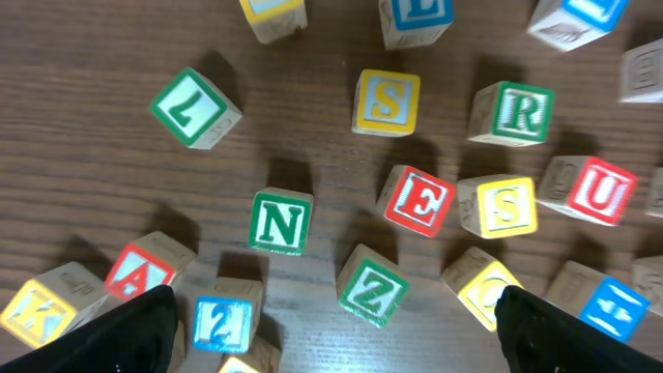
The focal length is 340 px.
true width of the yellow-faced cube located at [387, 89] (centimeters) = 3
the green-edged cube located at [512, 108] distance from viewpoint (centimeters) = 17
